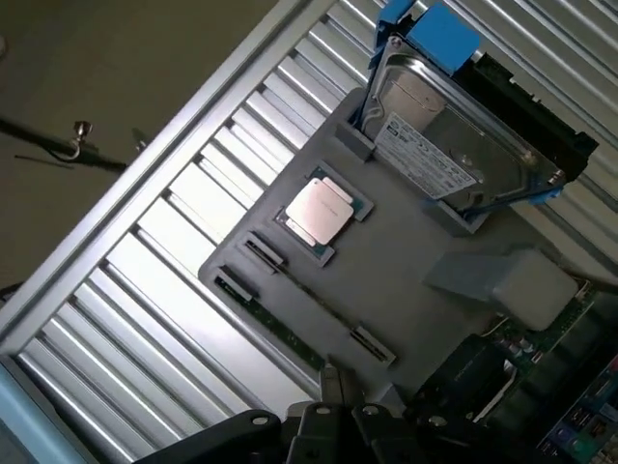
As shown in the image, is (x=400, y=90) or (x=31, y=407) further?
(x=31, y=407)

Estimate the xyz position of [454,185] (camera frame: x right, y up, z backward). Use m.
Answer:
(0.090, 0.032, -0.234)

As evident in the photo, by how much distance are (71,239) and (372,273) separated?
252mm

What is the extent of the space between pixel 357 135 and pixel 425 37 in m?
0.117

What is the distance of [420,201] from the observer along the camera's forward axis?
307 millimetres

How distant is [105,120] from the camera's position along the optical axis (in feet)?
4.016

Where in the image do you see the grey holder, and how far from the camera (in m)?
[406,280], 0.305 m

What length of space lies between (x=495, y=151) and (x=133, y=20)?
1.421 metres

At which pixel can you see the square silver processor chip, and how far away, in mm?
(324, 212), 295 mm

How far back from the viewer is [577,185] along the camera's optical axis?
1.031ft

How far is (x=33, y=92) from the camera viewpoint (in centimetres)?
124.2

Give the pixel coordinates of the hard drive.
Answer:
[463,134]

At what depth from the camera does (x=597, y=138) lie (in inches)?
12.41

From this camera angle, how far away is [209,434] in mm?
95

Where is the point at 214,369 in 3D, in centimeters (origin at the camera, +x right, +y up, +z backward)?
(-7.8, -11.1, -31.5)

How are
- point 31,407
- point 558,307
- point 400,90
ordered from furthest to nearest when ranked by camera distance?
point 31,407
point 400,90
point 558,307

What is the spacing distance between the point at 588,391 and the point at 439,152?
0.745ft

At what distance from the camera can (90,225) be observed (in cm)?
31.8

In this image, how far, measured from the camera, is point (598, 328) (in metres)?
0.305

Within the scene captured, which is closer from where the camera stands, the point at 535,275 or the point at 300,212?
the point at 535,275

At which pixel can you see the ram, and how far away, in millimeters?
(280, 328), 296 millimeters
